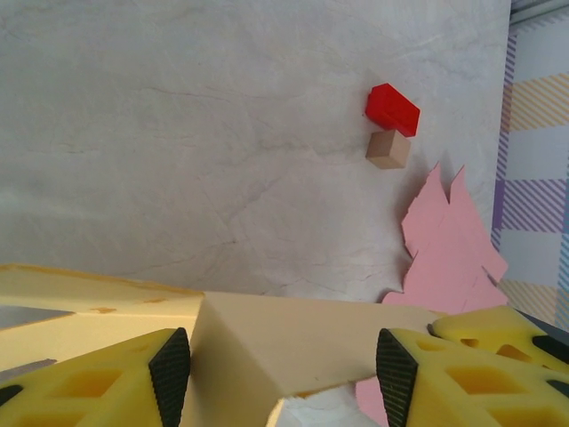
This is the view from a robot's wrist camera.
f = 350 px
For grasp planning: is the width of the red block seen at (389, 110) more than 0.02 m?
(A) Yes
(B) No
(A)

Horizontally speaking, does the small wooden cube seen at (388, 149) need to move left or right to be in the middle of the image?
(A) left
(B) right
(A)

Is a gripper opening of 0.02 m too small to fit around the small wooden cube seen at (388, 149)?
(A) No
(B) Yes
(B)

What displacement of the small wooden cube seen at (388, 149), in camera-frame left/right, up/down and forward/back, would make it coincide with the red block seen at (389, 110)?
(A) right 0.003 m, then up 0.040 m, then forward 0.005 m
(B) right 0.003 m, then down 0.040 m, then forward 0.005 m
(A)

